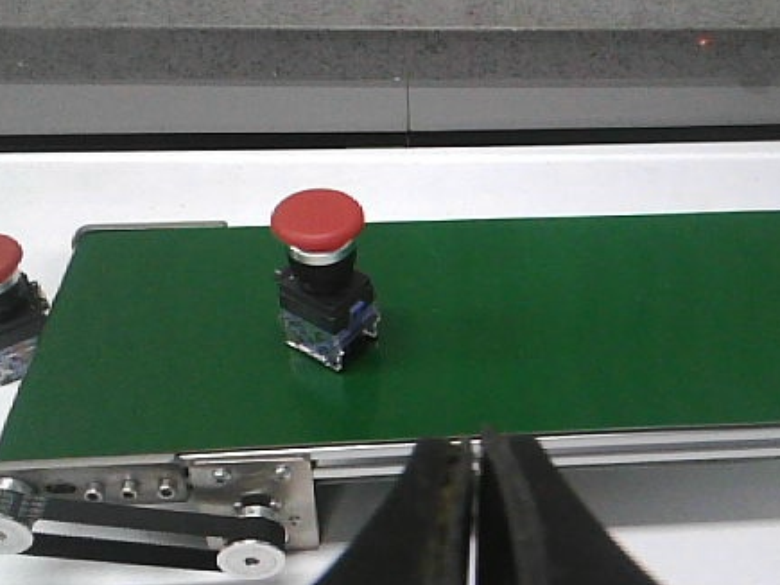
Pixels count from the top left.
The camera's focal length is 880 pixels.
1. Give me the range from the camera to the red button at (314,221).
That's 35.7 cm.
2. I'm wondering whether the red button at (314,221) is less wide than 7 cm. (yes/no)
Yes.
